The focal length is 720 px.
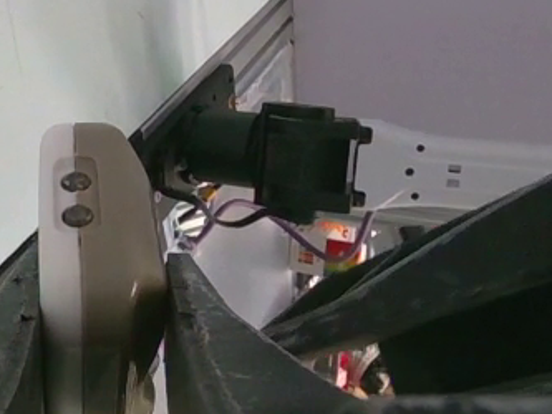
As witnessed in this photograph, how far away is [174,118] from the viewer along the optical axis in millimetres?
572

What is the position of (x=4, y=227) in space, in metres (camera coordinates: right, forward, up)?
(-0.157, 0.393, -0.013)

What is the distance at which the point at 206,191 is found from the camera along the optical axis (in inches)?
25.95

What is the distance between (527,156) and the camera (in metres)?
0.532

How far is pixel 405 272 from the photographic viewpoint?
0.174 meters

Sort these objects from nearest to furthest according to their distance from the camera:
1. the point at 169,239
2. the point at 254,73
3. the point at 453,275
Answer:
1. the point at 453,275
2. the point at 169,239
3. the point at 254,73

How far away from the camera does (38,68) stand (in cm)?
40.4

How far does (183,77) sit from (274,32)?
0.728ft

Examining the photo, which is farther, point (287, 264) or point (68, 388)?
point (287, 264)

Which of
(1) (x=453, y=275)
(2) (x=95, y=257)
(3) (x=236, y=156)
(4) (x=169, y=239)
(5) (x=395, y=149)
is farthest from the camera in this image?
(4) (x=169, y=239)

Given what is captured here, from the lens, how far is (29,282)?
117 millimetres

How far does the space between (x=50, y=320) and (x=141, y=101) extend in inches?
17.59

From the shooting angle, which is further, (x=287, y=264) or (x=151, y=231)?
(x=287, y=264)

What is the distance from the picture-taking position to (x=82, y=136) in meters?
0.125

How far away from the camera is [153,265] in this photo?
115 mm

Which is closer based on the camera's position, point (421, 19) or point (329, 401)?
point (329, 401)

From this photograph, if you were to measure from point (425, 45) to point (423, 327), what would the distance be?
67.4 centimetres

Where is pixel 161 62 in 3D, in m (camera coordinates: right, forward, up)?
(-0.091, 0.558, 0.115)

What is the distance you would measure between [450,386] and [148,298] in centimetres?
10.2

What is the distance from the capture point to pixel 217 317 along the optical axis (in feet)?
0.349

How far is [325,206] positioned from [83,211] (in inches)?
17.05

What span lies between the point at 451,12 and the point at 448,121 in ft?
0.421

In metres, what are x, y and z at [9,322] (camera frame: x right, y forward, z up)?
(-0.038, 0.098, -0.017)
